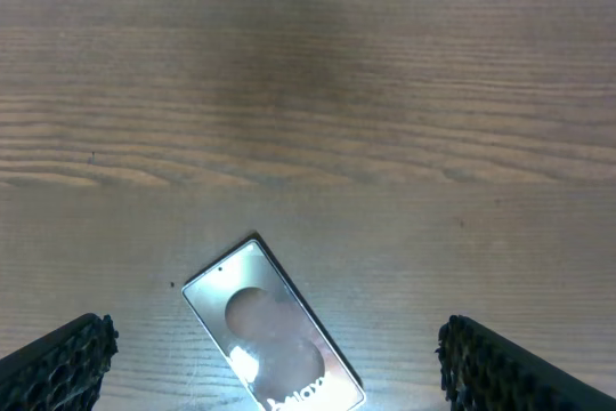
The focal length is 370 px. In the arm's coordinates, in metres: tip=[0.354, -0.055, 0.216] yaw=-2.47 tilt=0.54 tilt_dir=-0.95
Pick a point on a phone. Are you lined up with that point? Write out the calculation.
Phone: pixel (296, 376)
Where the gripper would land: (267, 269)
Gap right in the picture ≈ 0.024 m
Gap up in the picture ≈ -0.088 m
Picture right, in the arm's axes = (cos(yaw), sin(yaw)) = (cos(-2.47), sin(-2.47)) = (-0.783, -0.622)
Picture up, in the arm's axes = (-sin(yaw), cos(yaw)) = (0.622, -0.783)
Move = gap right * picture right + gap up * picture up = 0.024 * (-0.783, -0.622) + (-0.088) * (0.622, -0.783) = (-0.074, 0.054) m
Goal = tip + move = (0.354, -0.055) + (-0.074, 0.054) = (0.280, -0.001) m
Distance to move = sqrt((-0.074)^2 + 0.054^2) = 0.092 m
Lined up (within 0.02 m)? 0.092 >= 0.02, so no
